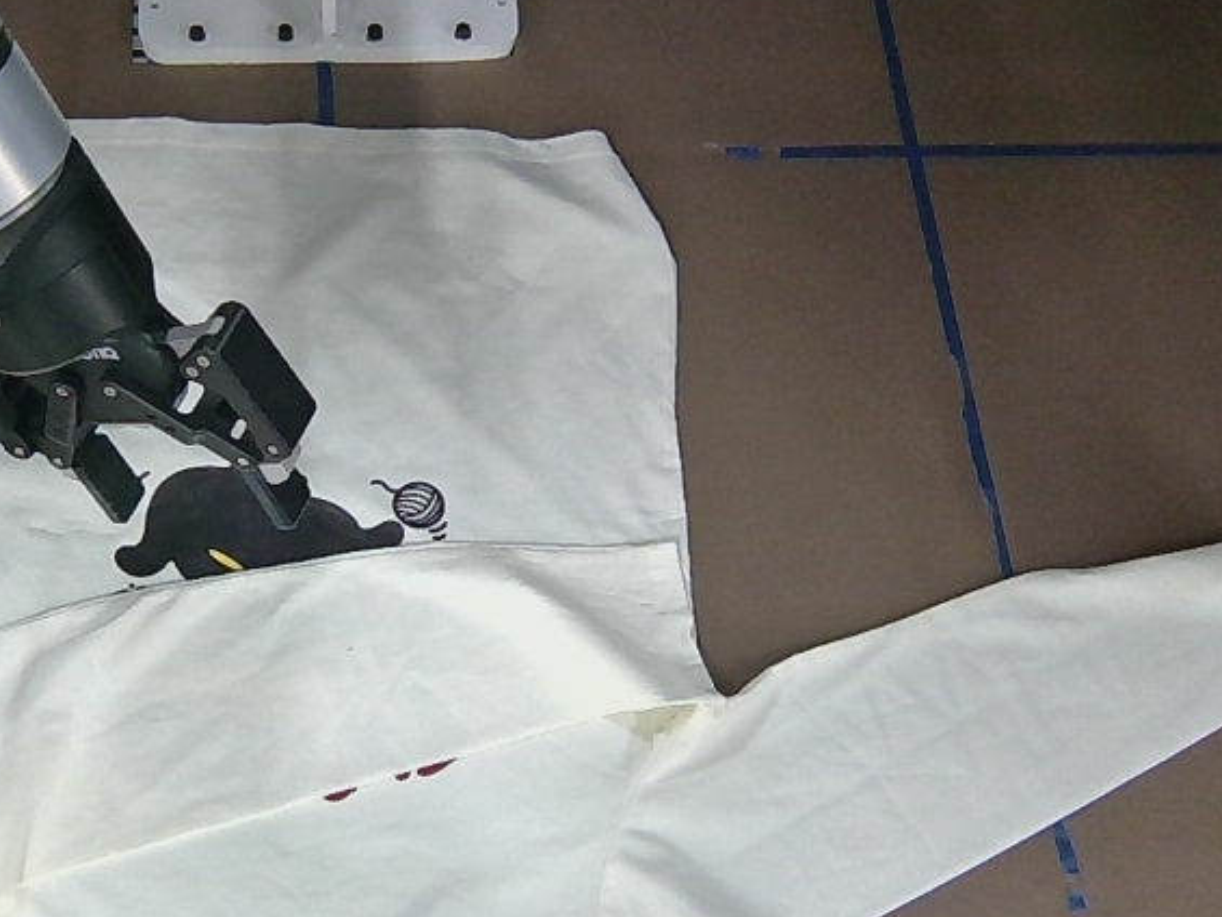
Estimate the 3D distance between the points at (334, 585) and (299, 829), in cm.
14.2
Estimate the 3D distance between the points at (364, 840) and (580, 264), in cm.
39.6
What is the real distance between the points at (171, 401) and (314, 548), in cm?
30.0
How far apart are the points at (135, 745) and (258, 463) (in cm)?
28.9
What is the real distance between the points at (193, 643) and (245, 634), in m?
0.030
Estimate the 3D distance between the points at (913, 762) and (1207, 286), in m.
0.406
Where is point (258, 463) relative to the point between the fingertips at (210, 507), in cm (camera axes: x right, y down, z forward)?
2.8, -1.6, -6.1
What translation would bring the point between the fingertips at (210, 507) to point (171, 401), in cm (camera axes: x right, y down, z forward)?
-0.5, -4.0, -6.8
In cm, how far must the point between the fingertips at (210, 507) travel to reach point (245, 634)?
21.3
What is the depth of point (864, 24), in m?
1.070
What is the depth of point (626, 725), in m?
0.840
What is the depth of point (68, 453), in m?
0.632
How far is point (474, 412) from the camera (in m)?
0.920
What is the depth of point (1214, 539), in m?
0.913
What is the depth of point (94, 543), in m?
0.872
